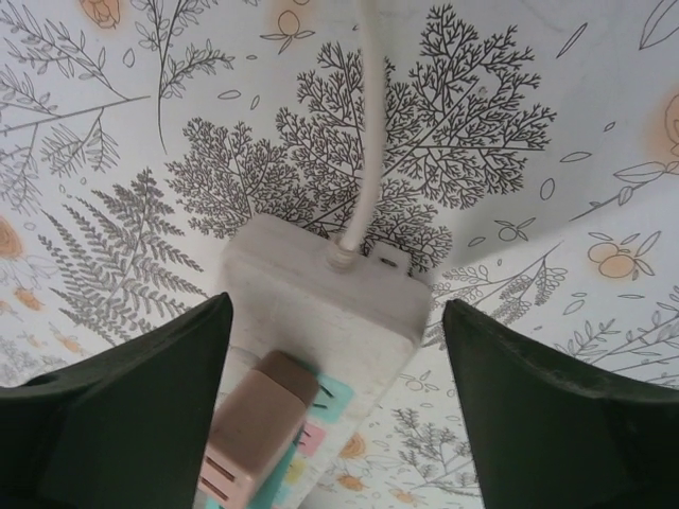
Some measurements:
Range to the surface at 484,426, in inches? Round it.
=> Approximately 4in.
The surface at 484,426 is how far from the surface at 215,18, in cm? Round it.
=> About 14cm.
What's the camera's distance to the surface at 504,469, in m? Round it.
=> It's roughly 0.09m from the lens.
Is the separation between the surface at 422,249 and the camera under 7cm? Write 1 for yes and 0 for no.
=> 0
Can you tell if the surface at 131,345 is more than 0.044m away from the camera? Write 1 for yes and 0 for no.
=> 1
